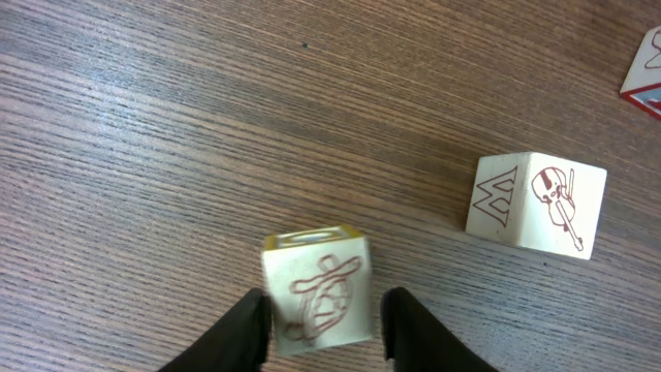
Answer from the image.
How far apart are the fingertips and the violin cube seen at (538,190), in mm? 75 mm
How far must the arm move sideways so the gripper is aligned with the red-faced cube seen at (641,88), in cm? 12.8 cm to the right
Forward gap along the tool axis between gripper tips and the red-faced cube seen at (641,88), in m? 0.070 m
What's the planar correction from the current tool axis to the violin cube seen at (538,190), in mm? 67 mm to the right, then 24 mm up
